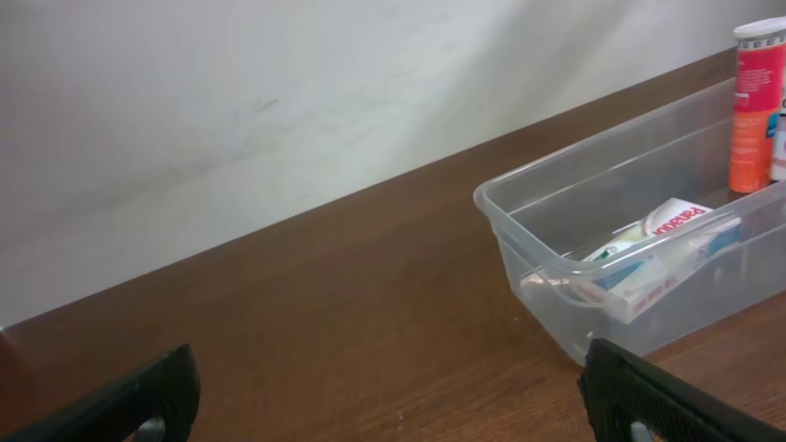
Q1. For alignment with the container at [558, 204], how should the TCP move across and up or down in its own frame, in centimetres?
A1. right: 13.8, down: 6.2

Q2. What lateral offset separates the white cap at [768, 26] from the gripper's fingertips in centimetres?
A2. right: 28.1

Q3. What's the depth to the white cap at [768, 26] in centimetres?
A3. 29.7

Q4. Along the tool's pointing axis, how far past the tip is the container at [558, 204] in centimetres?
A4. 23.6

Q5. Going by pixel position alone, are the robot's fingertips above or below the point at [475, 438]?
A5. above

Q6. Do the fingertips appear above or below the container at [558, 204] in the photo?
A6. below

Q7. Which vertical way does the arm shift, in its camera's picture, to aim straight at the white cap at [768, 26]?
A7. up

